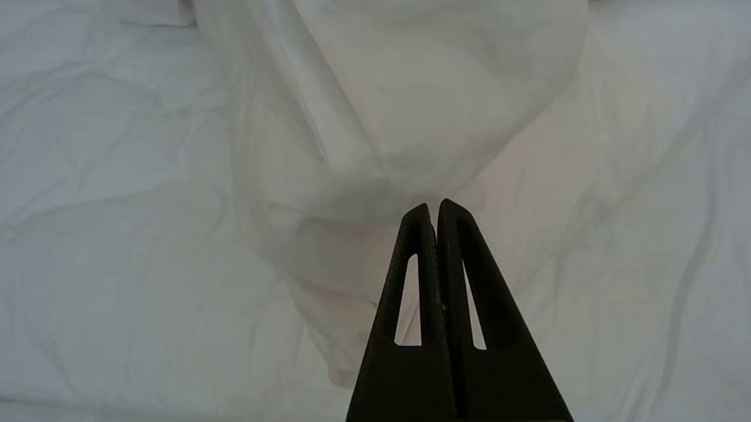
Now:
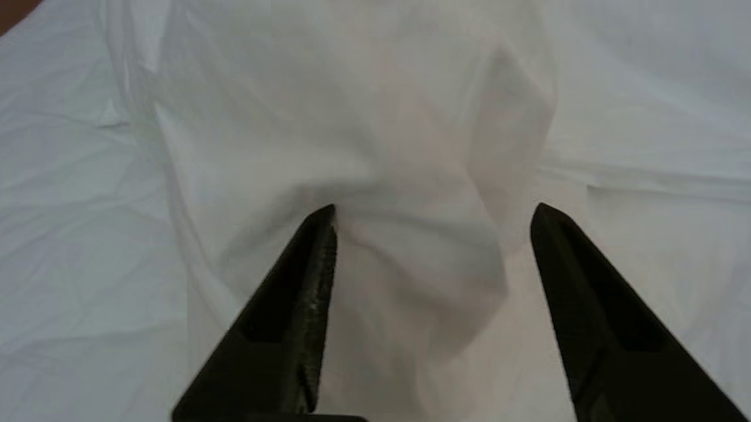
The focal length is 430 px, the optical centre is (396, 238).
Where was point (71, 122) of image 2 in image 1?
out of view
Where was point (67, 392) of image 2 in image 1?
[84, 255]
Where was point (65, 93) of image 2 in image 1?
out of view
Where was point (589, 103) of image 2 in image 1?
out of view
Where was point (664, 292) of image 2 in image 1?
[659, 96]
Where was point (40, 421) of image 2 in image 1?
[66, 281]
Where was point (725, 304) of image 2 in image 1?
[714, 118]
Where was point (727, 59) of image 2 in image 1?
out of view
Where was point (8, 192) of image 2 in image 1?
out of view
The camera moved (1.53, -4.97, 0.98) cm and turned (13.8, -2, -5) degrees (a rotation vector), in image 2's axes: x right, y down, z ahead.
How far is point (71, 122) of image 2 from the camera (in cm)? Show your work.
In image 1: out of view, so can't triangulate
Depth ~ 55.9 cm
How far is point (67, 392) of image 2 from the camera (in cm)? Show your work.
In image 1: (84, 255)
Lens distortion: small
With the camera's turn undone = (84, 255) rotated by (-13.8, 2, 5) degrees = (92, 332)
Disparity in y = 332 - 392 = -60 px
Pixels from centre = 332 - 238 = 94 px
Depth = (focal length * move down - pixels from centre * move ahead) / disparity = (430 * (-4.97) - 94 * 0.98) / (-60) = (-2137.1 - 92.12) / (-60) = -2229.22 / (-60) = 37.2 cm
